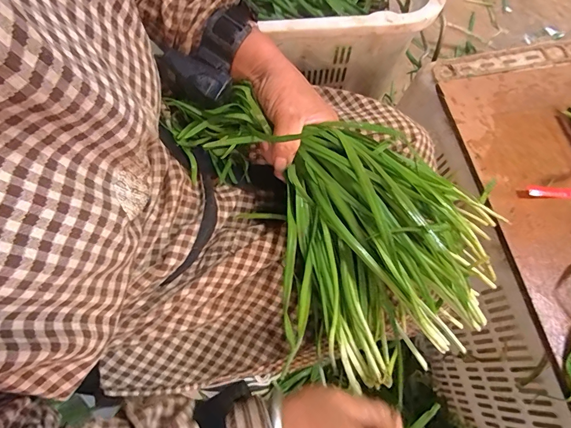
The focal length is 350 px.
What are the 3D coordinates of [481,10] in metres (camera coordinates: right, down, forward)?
(0.583, -0.610, 1.087)

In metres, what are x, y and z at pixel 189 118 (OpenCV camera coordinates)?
(-0.098, -0.097, 0.356)

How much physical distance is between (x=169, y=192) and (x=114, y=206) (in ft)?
0.355

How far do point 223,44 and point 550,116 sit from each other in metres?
0.415

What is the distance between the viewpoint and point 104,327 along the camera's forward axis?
9.12 inches

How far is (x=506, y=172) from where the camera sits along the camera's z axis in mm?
429

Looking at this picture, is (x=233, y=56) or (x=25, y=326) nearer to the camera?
(x=25, y=326)

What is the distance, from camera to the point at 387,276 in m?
0.300

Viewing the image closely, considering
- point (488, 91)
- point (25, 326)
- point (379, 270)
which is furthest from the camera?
point (488, 91)

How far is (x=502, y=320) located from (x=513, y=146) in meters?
0.208

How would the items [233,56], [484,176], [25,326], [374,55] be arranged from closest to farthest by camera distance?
[25,326]
[233,56]
[484,176]
[374,55]

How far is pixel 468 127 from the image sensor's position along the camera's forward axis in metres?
0.455

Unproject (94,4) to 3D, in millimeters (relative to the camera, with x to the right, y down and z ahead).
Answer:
(-111, -122, 201)

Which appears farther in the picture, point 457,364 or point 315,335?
point 457,364

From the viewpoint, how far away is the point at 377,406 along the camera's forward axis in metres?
0.304

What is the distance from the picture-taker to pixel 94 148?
19.8 cm

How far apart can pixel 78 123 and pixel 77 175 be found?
0.035m

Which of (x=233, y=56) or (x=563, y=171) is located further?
(x=563, y=171)

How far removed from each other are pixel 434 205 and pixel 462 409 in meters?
0.380

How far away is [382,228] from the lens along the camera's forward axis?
0.969ft

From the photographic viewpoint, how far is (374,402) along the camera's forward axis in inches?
12.09

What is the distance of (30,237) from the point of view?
0.168m

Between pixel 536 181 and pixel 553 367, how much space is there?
20.1 centimetres
